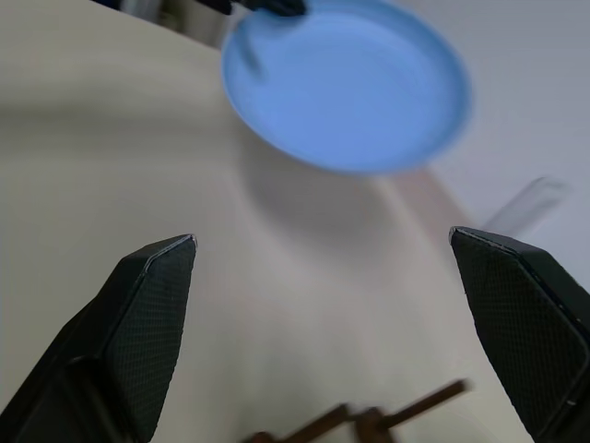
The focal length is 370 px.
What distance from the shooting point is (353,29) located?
330 mm

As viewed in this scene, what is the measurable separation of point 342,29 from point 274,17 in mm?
64

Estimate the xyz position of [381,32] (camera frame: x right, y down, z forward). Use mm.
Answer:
(83, -172, 330)

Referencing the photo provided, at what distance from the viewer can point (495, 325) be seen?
0.264 ft

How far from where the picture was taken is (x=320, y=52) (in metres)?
0.32

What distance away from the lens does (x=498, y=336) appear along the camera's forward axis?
79 mm

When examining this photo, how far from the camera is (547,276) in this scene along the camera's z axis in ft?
0.22

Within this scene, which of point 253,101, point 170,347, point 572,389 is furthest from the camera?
point 253,101

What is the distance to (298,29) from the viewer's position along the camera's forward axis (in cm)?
32.0

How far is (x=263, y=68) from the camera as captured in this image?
0.30 m

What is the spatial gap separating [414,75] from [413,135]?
70mm

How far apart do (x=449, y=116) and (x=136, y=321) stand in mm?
293

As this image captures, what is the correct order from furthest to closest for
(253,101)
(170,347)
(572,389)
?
(253,101)
(170,347)
(572,389)

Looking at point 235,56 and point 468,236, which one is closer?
point 468,236

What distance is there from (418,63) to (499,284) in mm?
296

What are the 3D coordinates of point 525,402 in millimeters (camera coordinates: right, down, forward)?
(46, 35, 70)

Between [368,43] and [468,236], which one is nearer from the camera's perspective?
[468,236]

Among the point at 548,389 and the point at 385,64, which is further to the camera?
the point at 385,64

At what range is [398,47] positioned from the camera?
12.88 inches

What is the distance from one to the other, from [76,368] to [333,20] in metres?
0.35

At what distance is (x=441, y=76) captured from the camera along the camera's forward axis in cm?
31.4

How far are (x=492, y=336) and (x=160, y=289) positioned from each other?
7.4 centimetres

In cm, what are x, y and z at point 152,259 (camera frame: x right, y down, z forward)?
(-2.8, 0.8, 7.4)
